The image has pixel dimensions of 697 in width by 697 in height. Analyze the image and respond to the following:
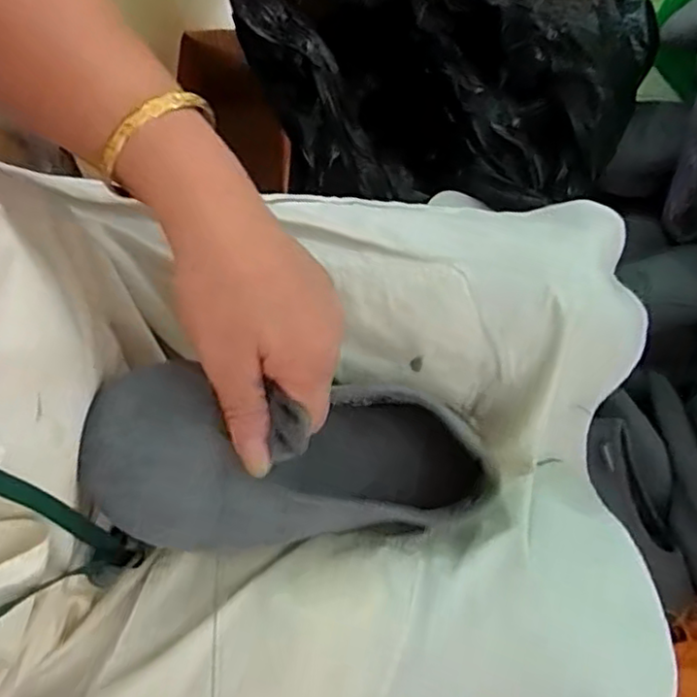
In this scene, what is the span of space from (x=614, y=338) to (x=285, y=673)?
0.287 meters

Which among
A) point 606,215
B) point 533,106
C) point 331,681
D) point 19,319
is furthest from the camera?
point 533,106

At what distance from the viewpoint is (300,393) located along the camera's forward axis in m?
0.304

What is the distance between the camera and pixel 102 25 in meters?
0.279

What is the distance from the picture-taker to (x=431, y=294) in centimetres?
38.0

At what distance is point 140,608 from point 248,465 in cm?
11.5

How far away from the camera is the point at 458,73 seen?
0.679 m

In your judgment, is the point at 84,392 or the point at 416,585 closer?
the point at 84,392

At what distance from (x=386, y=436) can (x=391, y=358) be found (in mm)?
51

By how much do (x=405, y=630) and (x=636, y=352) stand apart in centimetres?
26.0

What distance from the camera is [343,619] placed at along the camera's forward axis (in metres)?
0.346

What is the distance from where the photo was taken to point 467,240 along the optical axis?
39.8cm

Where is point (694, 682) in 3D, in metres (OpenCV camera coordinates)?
(0.301, 0.291, 0.570)

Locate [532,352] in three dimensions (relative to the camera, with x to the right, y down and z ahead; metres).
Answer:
(0.110, 0.003, 0.391)

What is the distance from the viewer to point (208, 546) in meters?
0.327

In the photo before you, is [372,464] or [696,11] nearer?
[372,464]

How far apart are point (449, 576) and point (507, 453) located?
10.0 centimetres

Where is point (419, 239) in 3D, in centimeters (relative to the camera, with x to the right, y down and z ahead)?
(4.4, -6.7, 40.0)

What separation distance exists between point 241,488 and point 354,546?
3.37 inches

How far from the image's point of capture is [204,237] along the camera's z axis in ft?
0.901

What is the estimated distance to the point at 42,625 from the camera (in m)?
0.321

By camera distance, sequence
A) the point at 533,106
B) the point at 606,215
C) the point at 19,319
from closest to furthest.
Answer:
the point at 19,319 < the point at 606,215 < the point at 533,106

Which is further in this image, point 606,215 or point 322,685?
point 606,215
